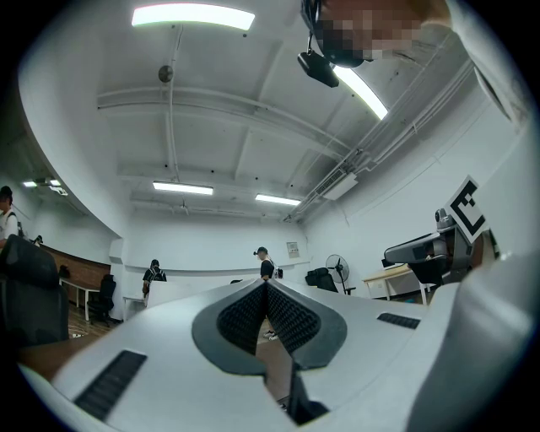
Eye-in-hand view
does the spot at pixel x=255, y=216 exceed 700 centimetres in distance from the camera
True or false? false
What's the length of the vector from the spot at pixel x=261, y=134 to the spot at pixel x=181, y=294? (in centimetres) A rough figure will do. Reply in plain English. The distance separating the spot at pixel x=261, y=134 and the spot at pixel x=181, y=294 is roughly 268 centimetres.
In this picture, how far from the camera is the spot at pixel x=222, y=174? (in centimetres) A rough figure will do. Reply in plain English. Measured from the camera, the spot at pixel x=222, y=174 is 291 centimetres away.
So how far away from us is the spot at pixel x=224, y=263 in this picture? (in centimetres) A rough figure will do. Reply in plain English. The spot at pixel x=224, y=263 has a depth from the camera of 336 centimetres.
